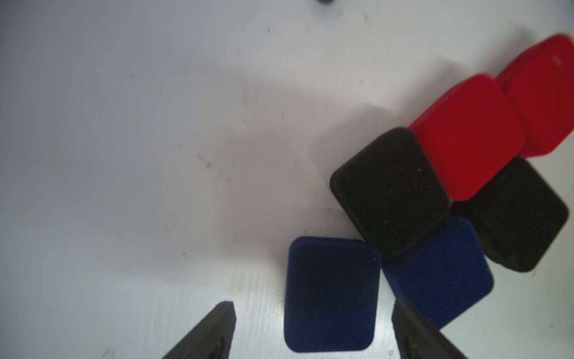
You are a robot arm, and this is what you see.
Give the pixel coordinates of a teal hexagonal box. This image doesn't seem to have a teal hexagonal box in it.
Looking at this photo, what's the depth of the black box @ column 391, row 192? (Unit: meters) 0.118 m.
